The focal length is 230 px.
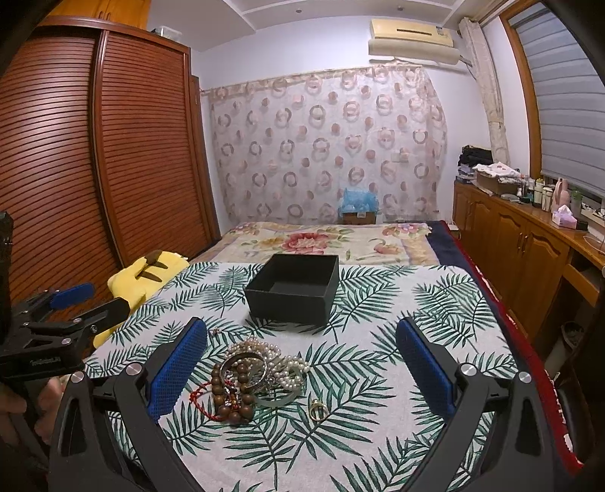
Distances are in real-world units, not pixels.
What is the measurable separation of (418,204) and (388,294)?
1.97 meters

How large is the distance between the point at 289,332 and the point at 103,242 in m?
0.93

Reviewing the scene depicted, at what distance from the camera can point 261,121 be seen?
199.3 centimetres

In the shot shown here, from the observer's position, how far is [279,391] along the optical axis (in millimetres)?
245

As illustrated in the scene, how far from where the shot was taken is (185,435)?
7.15 inches

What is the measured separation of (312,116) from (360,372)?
218.9 cm

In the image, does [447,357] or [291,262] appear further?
[291,262]

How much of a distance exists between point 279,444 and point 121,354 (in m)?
0.32

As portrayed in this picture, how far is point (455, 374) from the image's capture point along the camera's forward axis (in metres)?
0.06

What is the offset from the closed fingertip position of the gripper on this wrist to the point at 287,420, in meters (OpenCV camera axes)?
(-0.016, 0.143, 0.078)

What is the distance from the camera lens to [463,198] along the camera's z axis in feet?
5.64

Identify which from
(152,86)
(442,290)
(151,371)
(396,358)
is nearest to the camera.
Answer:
(151,371)

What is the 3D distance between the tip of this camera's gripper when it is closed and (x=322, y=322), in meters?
0.22

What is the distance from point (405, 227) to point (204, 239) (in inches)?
52.27

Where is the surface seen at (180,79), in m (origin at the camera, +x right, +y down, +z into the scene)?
(-0.758, -1.099, 0.997)

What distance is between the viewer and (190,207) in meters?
1.30

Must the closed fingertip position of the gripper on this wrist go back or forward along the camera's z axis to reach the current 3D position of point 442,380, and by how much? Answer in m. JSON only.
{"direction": "back", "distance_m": 0.066}

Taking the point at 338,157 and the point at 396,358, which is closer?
the point at 396,358

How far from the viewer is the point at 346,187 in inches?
84.45

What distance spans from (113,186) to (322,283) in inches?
37.72

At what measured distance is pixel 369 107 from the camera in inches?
69.40

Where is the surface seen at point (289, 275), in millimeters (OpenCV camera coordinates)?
(-24, 40, 458)

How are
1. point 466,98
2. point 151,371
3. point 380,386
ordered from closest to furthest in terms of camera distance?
point 151,371 < point 380,386 < point 466,98

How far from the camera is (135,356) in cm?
29.1

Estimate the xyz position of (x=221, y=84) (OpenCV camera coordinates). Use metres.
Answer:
(-0.853, -1.825, 1.886)

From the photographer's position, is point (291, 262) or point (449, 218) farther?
point (449, 218)

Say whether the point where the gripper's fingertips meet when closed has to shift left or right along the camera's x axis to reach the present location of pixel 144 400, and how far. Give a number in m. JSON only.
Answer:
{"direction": "left", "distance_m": 0.056}
